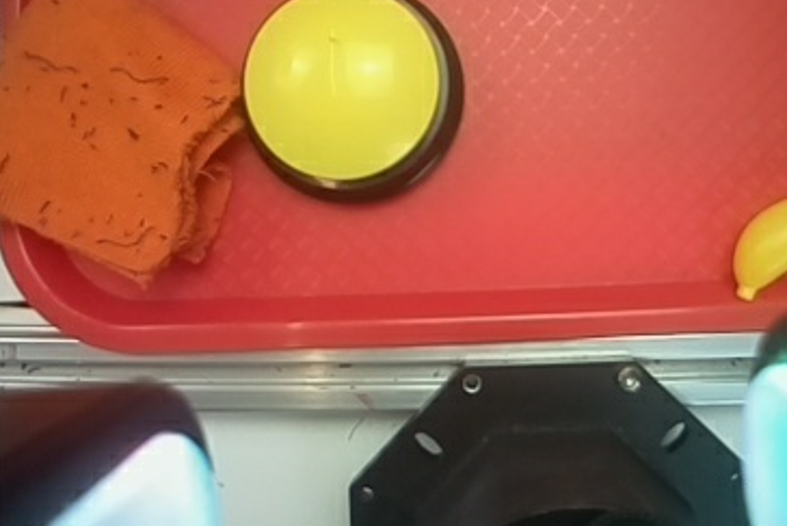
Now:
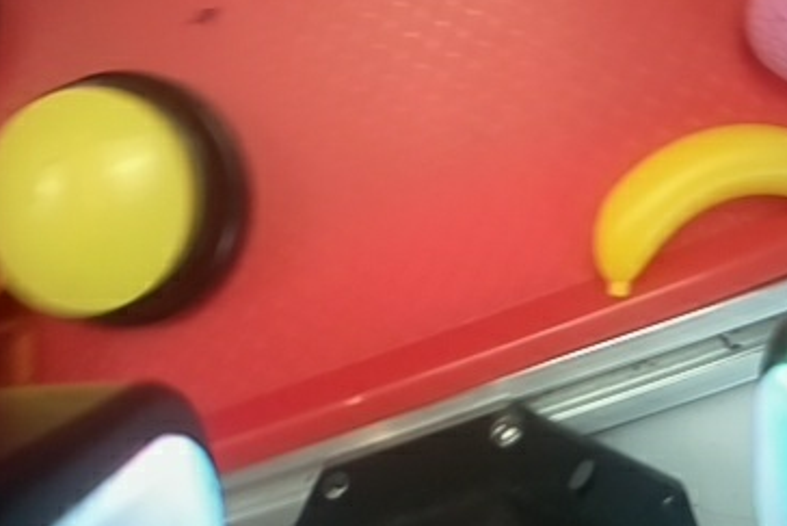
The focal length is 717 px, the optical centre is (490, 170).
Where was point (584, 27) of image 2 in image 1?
[772, 73]
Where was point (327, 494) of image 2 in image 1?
[463, 389]
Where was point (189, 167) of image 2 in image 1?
[438, 85]
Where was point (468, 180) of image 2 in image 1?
[642, 168]
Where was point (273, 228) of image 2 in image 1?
[470, 157]
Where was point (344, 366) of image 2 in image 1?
[493, 291]
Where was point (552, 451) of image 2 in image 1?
[657, 408]
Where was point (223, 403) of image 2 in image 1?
[385, 290]
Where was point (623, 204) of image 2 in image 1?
[771, 225]
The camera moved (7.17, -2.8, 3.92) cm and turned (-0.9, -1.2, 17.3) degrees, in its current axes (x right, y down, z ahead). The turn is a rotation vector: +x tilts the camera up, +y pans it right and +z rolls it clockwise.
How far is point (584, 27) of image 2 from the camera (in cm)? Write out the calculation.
Same point in image 1: (772, 73)
Lens distortion: small
With the camera's turn undone = (772, 73) rotated by (0.9, 1.2, -17.3) degrees = (746, -22)
Disparity in x = 746 - 584 = 162 px
Pixels from centre = 746 - 490 = 256 px
Depth = (focal length * move right - pixels from centre * move ahead) / disparity = (717 * 7.17 - 256 * 3.92) / 162 = (5140.89 - 1003.52) / 162 = 4137.37 / 162 = 25.5 cm
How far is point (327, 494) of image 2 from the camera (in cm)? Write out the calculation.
Same point in image 1: (463, 389)
Lens distortion: small
With the camera's turn undone = (463, 389) rotated by (0.9, 1.2, -17.3) degrees = (542, 373)
Disparity in x = 542 - 327 = 215 px
Pixels from centre = 542 - 490 = 52 px
Depth = (focal length * move right - pixels from centre * move ahead) / disparity = (717 * 7.17 - 52 * 3.92) / 215 = (5140.89 - 203.84) / 215 = 4937.05 / 215 = 23.0 cm
